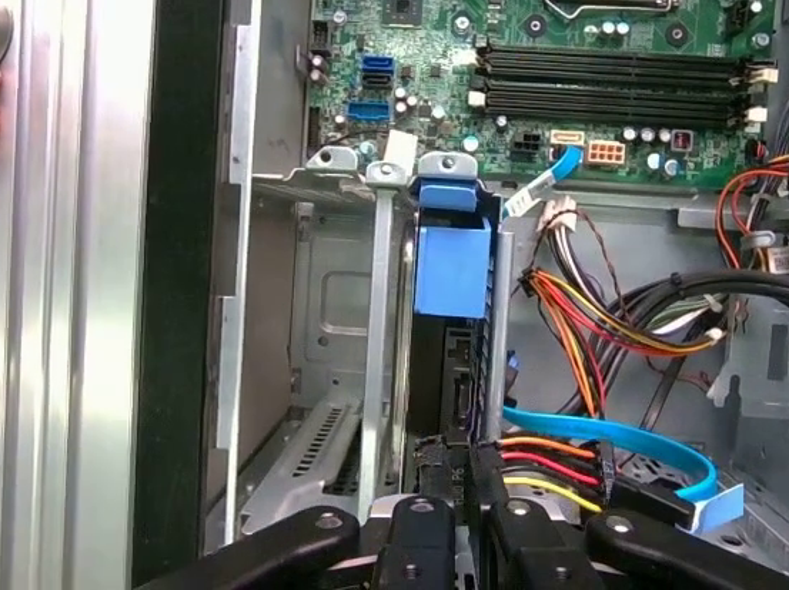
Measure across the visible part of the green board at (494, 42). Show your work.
Physical size ≈ 22.7 cm
Opposite edges: (333, 42), (752, 42)
Size in the image = 752 − 333 = 419 px
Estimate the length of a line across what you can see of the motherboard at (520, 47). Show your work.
Physical size ≈ 24.7 cm
Opposite edges: (308, 47), (769, 47)
Size in the image = 769 − 308 = 461 px
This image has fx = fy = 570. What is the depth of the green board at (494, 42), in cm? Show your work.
Depth = focal length × physical size / size in the image = 570 × 22.7 / 419 = 30.9 cm
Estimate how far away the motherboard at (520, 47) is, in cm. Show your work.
Depth = focal length × physical size / size in the image = 570 × 24.7 / 461 = 30.5 cm
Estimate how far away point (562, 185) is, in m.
0.32
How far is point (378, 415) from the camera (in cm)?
17.6
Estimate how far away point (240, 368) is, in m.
0.16
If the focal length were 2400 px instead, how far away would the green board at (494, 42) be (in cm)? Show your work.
Depth = focal length × physical size / size in the image = 2400 × 22.7 / 419 = 130.0 cm
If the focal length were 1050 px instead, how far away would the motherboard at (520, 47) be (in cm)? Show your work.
Depth = focal length × physical size / size in the image = 1050 × 24.7 / 461 = 56.3 cm
